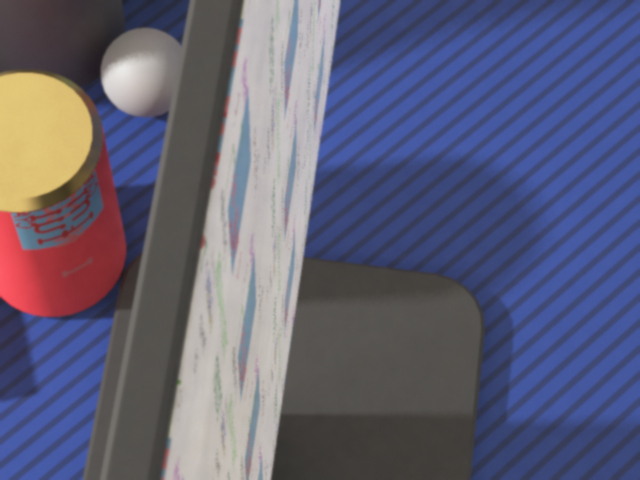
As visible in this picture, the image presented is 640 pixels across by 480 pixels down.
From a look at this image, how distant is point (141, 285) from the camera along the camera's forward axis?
0.876 feet

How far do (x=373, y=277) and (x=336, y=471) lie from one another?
0.095 meters

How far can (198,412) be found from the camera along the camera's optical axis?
0.305 m

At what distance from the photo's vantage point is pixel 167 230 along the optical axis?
27.1 centimetres

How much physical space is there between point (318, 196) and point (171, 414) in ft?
1.866

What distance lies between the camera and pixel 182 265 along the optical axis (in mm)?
268

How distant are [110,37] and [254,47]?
0.527 metres

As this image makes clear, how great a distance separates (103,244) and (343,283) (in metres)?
0.115

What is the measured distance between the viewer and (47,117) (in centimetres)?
71.0

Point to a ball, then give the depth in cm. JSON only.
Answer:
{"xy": [141, 71], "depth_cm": 81.3}

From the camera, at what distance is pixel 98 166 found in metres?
0.709

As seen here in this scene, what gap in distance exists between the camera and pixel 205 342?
0.302 metres

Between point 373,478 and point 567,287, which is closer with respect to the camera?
point 373,478

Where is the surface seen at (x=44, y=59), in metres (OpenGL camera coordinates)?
(-0.131, 0.086, -0.823)

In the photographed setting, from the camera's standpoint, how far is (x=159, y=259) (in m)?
0.269

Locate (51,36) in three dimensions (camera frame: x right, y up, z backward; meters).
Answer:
(-0.125, 0.095, -0.805)

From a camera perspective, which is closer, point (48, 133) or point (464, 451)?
point (48, 133)

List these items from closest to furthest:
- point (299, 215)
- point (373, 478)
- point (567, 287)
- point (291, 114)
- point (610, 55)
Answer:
1. point (291, 114)
2. point (299, 215)
3. point (373, 478)
4. point (567, 287)
5. point (610, 55)
